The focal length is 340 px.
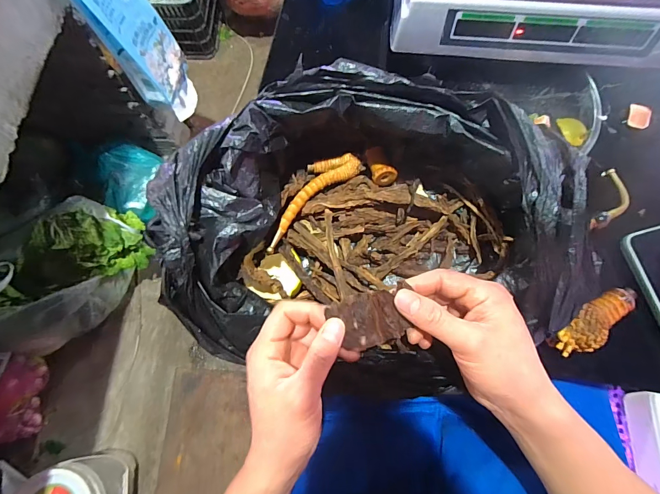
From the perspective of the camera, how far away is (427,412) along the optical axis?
416mm

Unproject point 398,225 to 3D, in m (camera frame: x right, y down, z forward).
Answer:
(0.074, -0.024, 0.370)

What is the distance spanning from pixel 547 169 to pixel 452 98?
10.0cm

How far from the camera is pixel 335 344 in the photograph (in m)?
0.252

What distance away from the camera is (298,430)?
23.7 centimetres

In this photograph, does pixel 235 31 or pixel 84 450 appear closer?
pixel 84 450

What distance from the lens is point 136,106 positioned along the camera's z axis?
1002 mm

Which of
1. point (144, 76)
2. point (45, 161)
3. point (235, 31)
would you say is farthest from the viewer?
point (235, 31)

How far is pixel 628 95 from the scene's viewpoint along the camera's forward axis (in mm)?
422

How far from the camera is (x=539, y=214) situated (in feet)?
0.807

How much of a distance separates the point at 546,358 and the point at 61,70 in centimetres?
124.9

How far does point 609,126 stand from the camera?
0.409 meters

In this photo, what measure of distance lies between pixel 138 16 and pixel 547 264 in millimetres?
1002

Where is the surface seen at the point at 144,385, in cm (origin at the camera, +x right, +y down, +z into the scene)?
(-58.9, 44.1, 108.1)

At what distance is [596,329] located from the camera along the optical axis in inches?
12.12

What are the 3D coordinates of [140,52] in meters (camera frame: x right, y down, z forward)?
(-0.469, -0.483, 0.842)

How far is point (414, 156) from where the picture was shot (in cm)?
38.3

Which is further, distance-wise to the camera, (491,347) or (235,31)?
(235,31)

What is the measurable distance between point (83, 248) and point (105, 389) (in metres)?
0.503

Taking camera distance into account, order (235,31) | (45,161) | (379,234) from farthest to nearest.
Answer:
1. (235,31)
2. (45,161)
3. (379,234)

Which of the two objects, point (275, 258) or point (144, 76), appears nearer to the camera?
point (275, 258)

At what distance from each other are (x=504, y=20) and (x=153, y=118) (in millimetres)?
1031

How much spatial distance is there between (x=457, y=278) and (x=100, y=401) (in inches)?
50.71
